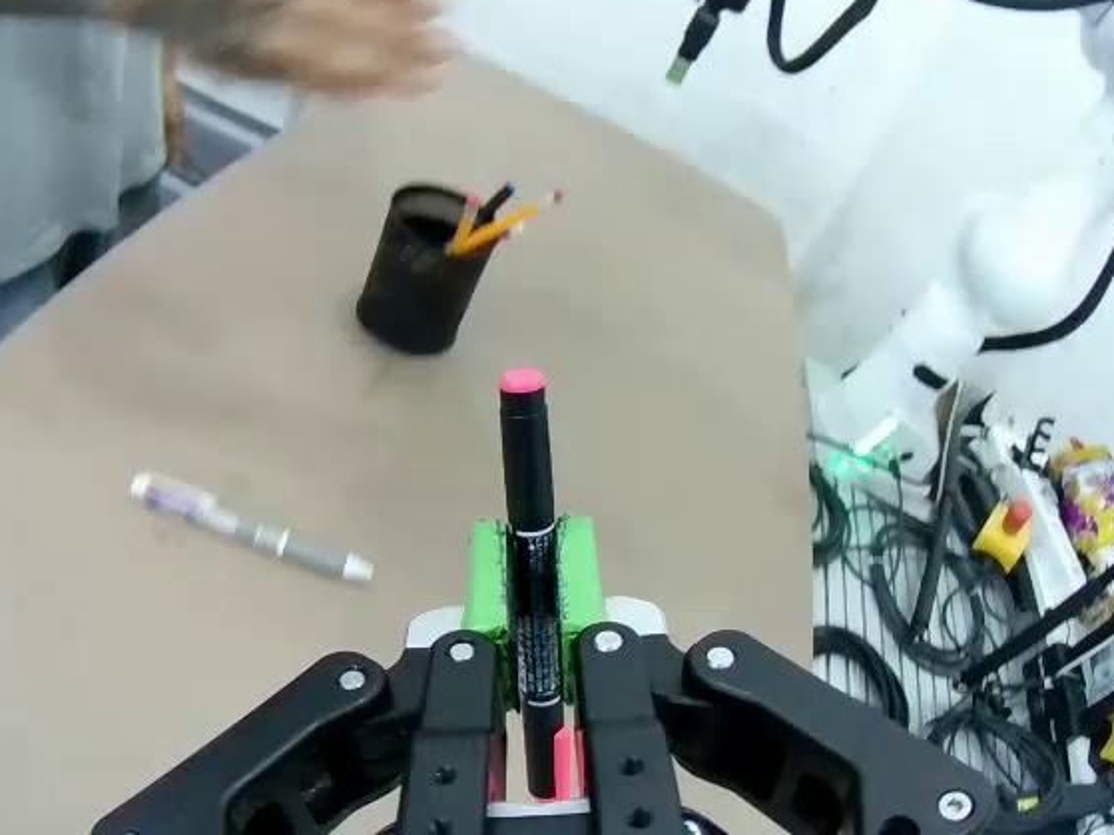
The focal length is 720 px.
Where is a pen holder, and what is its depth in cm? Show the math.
Position in the image: (425, 270)
Opposite edges: (399, 350), (452, 191)
Size in pixels = sqrt((452 - 399)^2 + (350 - 191)^2) = 168 px
Real size ≈ 12.2 cm
Depth = focal length * real size / size in pixels = 720 * 12.2 / 168 = 52.3 cm
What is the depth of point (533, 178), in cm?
79.3
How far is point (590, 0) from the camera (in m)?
1.751
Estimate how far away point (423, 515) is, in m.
0.432
